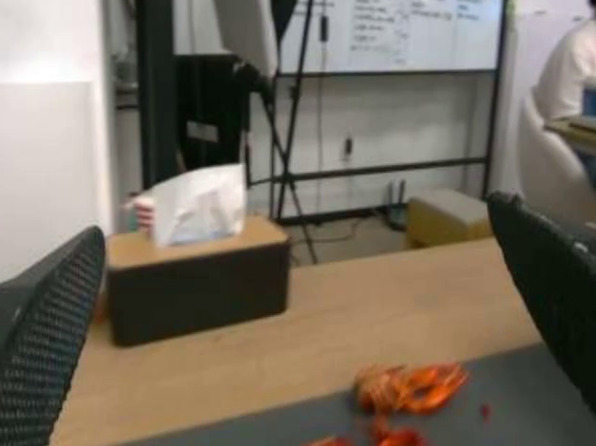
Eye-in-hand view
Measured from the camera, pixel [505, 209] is 0.4 ft away.
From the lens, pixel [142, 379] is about 1.6 ft away.
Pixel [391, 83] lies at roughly 9.8 ft from the camera.
